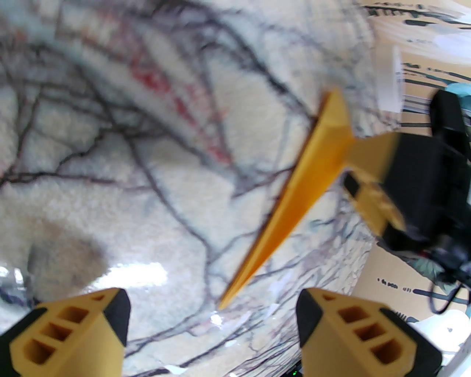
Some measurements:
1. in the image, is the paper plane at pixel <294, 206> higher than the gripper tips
Yes.
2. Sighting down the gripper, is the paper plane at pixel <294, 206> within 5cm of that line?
no
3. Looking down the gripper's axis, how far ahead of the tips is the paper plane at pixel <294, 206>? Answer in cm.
Approx. 8.4cm.
